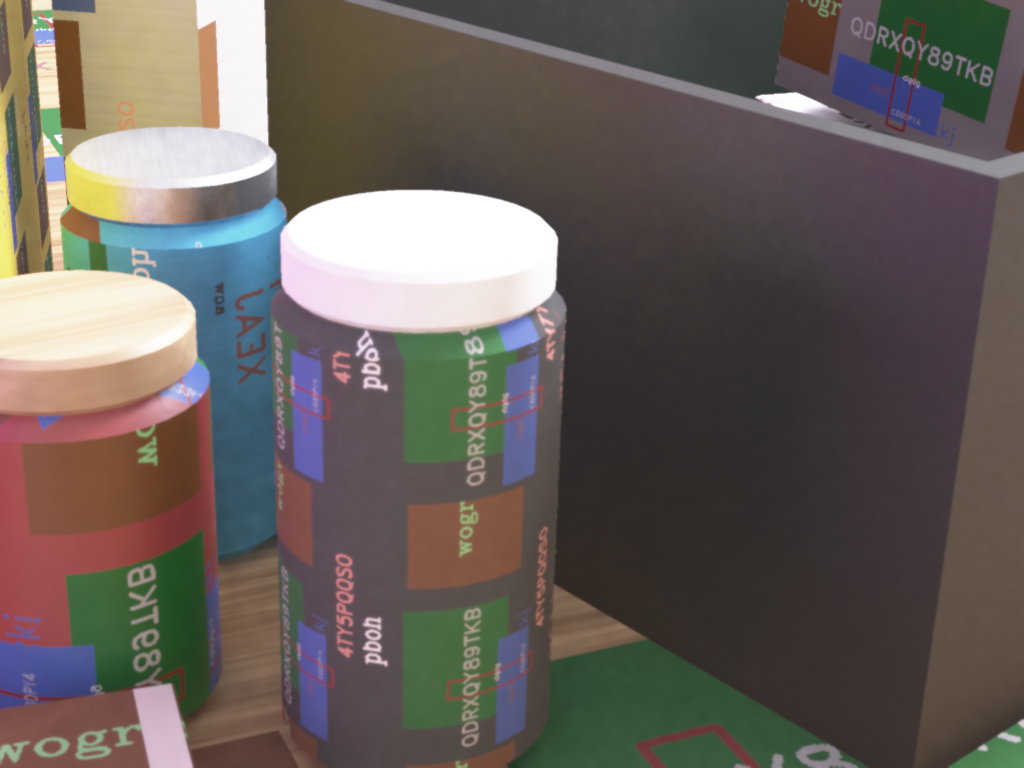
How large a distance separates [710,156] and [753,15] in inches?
12.71

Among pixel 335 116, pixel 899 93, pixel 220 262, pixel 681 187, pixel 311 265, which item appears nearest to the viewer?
pixel 311 265

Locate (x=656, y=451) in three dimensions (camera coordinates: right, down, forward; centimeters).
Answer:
(4.2, 2.0, 50.3)

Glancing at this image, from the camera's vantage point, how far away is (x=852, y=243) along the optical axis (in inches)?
16.89

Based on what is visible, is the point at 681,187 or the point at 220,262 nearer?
the point at 681,187

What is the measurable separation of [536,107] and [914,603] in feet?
0.591

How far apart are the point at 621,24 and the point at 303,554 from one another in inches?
13.70

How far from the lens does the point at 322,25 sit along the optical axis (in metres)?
0.577

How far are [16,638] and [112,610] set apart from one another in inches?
1.02

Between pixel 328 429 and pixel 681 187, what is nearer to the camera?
pixel 328 429

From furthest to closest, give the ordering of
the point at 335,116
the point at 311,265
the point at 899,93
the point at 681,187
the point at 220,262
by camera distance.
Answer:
the point at 899,93, the point at 335,116, the point at 220,262, the point at 681,187, the point at 311,265

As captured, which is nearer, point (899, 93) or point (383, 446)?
point (383, 446)

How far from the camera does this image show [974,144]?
61.2 centimetres

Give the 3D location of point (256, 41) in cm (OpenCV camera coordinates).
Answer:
(-10.4, -14.0, 70.0)

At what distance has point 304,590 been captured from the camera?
0.437 metres

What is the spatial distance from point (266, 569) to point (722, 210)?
200mm

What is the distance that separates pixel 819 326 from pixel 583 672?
13.3cm

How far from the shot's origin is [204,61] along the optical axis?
0.645 m

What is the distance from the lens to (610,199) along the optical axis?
0.492 meters

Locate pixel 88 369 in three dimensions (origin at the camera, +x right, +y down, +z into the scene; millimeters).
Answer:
(-103, -4, 419)

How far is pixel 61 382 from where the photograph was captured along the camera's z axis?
0.418 meters

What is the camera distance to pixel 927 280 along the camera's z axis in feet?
1.360

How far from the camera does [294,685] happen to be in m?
0.454
